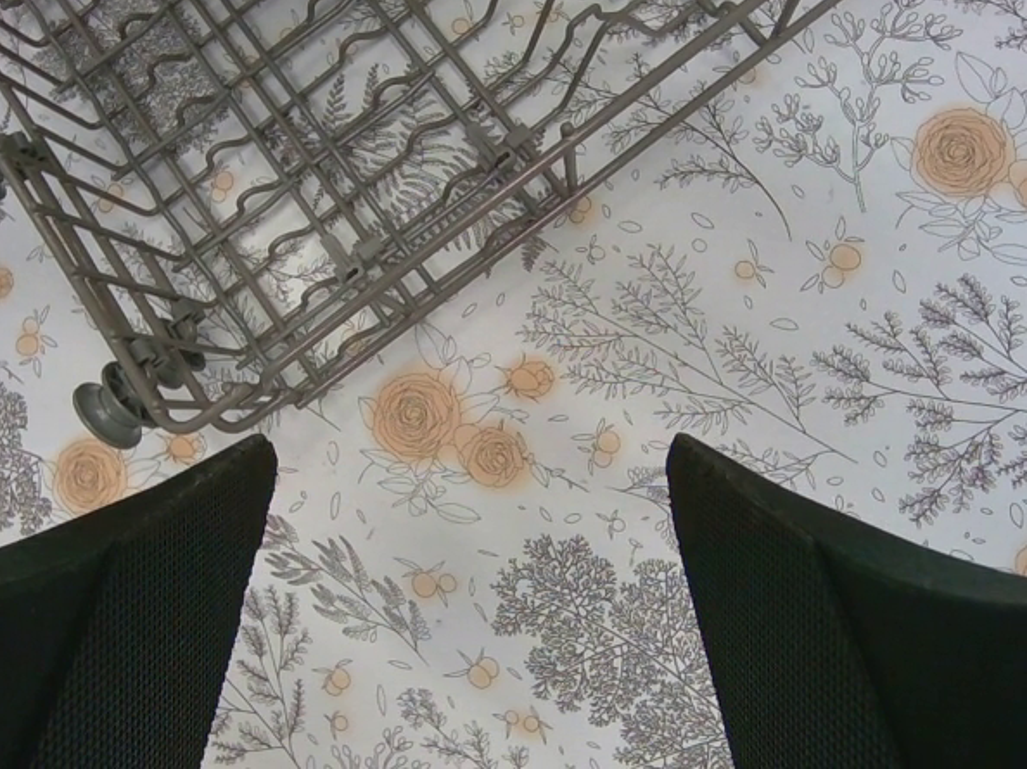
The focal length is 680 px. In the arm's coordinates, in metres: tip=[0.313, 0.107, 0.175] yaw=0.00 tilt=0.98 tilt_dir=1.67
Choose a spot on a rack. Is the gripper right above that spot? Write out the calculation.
Rack: pixel (268, 146)
Where the gripper would land: (524, 438)
Gap right in the image ≈ -0.125 m
Gap up in the image ≈ 0.144 m
Image right, in the arm's axes = (cos(yaw), sin(yaw)) = (cos(0.00), sin(0.00)) = (1.000, 0.000)
Image up, in the arm's axes = (-sin(yaw), cos(yaw)) = (0.000, 1.000)
Move = gap right × image right + gap up × image up = -0.125 × (1.000, 0.000) + 0.144 × (0.000, 1.000) = (-0.125, 0.144) m
Goal = tip + move = (0.313, 0.107) + (-0.125, 0.144) = (0.188, 0.251) m
Length of the move = √((-0.125)² + 0.144²) = 0.191 m
Lined up (within 0.02 m)? 0.191 ≥ 0.02, so no
